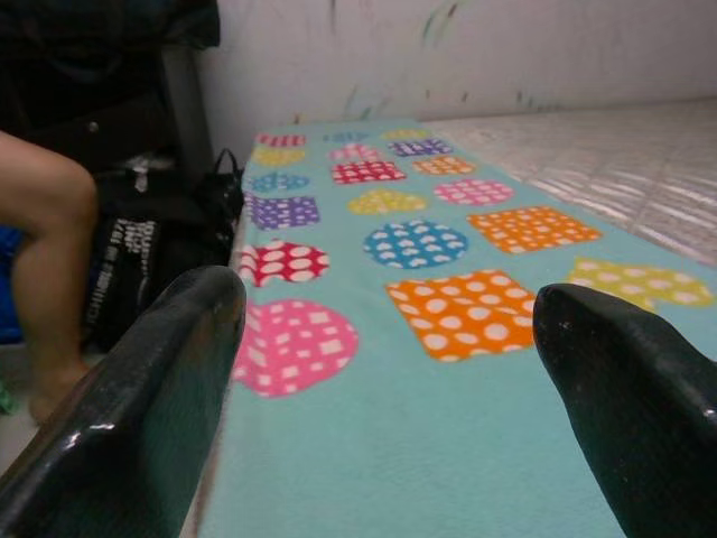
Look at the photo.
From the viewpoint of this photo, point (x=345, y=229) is 610 mm away.
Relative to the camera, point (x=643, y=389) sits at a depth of 66 mm.
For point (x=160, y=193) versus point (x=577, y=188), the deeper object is point (x=160, y=193).
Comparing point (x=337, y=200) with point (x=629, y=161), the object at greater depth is point (x=629, y=161).
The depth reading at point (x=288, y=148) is 1031 mm.
